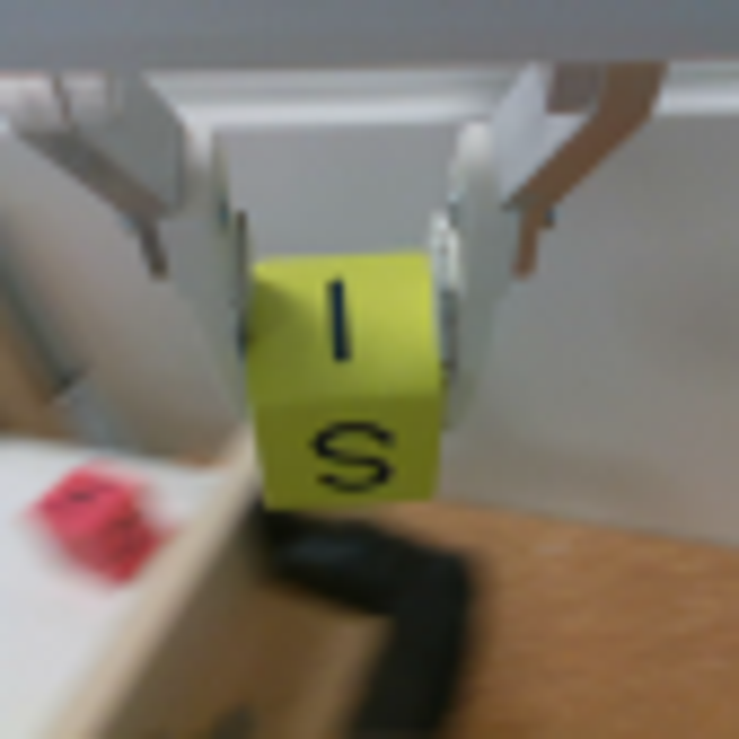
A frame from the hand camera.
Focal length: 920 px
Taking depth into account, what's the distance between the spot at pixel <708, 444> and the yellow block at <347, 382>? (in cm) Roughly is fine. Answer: The real-world distance between the spot at pixel <708, 444> and the yellow block at <347, 382> is approximately 25 cm.
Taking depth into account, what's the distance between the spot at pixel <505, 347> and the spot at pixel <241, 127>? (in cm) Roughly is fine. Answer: The real-world distance between the spot at pixel <505, 347> and the spot at pixel <241, 127> is approximately 14 cm.
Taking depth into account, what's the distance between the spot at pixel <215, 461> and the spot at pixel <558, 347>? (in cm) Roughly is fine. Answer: The real-world distance between the spot at pixel <215, 461> and the spot at pixel <558, 347> is approximately 21 cm.
